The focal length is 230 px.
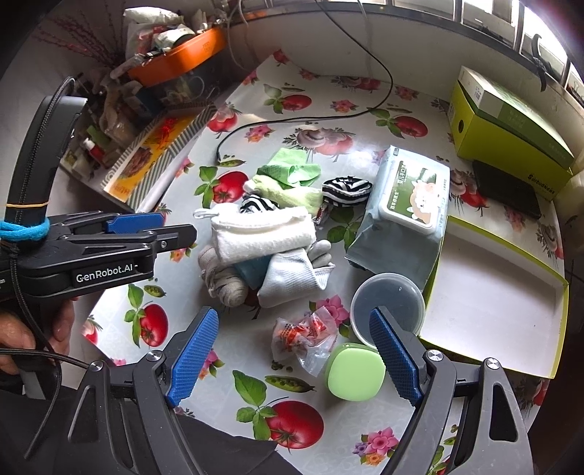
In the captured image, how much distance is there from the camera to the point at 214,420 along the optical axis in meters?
0.215

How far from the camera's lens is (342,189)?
0.841 feet

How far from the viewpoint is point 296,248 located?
23.3cm

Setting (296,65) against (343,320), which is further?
(296,65)

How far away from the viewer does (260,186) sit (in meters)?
0.276

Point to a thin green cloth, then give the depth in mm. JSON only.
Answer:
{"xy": [288, 168], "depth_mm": 287}

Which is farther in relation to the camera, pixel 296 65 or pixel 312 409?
pixel 296 65

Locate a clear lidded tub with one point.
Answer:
(387, 303)

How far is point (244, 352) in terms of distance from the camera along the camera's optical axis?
0.247 meters

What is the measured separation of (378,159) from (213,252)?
0.279 metres

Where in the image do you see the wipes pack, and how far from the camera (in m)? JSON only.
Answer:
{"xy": [409, 216], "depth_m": 0.200}

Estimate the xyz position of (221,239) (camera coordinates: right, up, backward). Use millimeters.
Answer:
(-68, 9, -212)

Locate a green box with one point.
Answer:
[511,121]

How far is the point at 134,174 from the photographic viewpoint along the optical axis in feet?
1.497

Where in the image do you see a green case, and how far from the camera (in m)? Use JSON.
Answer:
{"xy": [356, 373], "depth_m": 0.164}

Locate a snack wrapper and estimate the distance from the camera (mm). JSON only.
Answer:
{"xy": [303, 340], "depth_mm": 214}

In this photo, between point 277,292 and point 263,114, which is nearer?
point 277,292

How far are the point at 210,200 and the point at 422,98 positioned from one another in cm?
50.7

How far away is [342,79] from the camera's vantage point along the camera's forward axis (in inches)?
16.91

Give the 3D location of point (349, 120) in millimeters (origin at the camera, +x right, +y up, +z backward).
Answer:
(110, 242, -366)

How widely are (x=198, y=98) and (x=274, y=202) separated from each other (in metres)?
0.483

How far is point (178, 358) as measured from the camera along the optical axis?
75 millimetres

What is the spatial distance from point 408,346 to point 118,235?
0.554ft
